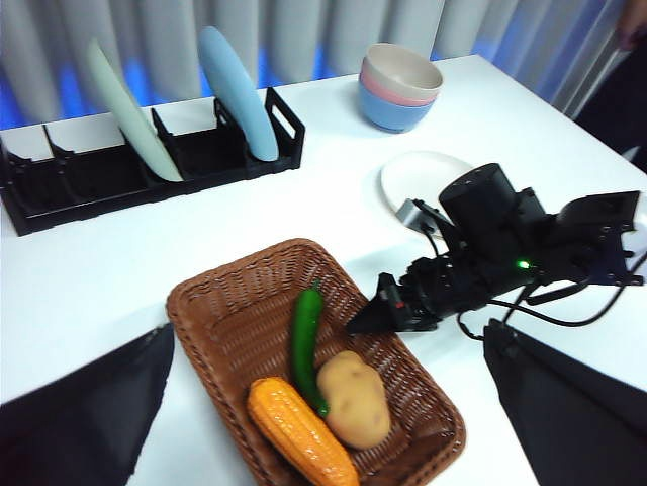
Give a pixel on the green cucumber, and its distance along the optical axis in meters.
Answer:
(305,339), 0.510 meters

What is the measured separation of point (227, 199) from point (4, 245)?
0.284m

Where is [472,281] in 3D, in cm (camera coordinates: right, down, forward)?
(12.9, 3.5, 42.1)

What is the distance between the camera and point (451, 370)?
56.0 cm

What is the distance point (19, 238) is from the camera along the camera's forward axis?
0.577m

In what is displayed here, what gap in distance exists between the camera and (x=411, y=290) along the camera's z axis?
1.484ft

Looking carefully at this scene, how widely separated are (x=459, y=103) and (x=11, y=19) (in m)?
0.820

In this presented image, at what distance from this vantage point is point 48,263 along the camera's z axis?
0.561 meters

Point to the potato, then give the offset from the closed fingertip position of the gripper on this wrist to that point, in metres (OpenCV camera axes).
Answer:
(354, 398), offset (0.022, 0.121, 0.307)

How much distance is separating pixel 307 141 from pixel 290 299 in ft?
1.167

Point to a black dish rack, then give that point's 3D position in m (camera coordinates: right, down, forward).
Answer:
(109, 174), at (-0.313, -0.098, 0.652)

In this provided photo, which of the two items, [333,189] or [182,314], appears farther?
[333,189]

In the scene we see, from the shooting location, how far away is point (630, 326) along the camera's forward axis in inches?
25.95

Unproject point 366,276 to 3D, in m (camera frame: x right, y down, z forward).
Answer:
(0.049, 0.046, 0.638)

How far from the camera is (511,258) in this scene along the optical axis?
403mm

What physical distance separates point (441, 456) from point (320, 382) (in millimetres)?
130

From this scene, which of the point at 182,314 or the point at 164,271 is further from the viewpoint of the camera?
the point at 164,271

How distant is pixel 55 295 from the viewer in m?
0.535

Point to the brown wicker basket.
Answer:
[207, 305]

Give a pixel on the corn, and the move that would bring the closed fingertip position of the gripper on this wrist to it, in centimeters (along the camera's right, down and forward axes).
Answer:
(300, 434), offset (-2.7, 14.6, 28.3)

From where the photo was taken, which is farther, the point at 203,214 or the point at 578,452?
the point at 203,214

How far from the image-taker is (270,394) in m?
0.432
